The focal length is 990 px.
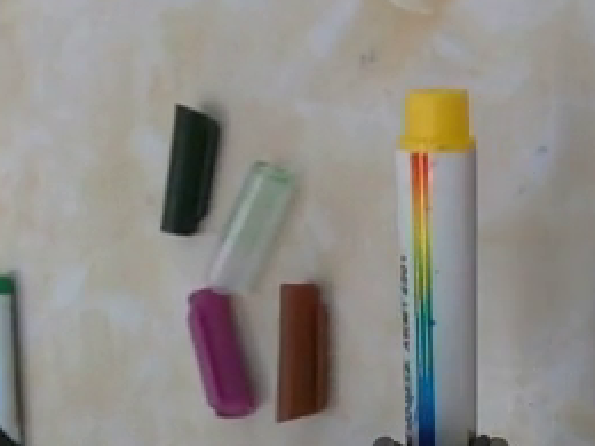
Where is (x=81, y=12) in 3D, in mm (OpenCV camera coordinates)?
(-76, -75, 389)

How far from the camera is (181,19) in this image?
0.352 meters

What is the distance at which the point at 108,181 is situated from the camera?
0.373 m

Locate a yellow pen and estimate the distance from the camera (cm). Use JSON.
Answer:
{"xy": [435, 287], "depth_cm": 13.4}

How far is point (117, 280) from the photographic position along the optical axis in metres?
0.367

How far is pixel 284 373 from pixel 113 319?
3.68 inches

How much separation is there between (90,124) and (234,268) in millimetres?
96

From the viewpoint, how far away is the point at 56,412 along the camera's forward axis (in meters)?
0.386

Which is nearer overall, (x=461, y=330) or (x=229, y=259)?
(x=461, y=330)

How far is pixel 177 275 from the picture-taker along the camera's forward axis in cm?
34.6

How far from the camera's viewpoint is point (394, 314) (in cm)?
28.3

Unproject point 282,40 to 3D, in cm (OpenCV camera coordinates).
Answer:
(-0.3, -5.6, 32.0)

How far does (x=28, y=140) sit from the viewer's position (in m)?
0.408

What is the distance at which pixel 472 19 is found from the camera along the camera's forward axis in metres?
0.273

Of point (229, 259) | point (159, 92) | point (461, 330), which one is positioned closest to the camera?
point (461, 330)

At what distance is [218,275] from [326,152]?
0.053 metres

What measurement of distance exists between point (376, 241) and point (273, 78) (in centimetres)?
6.6
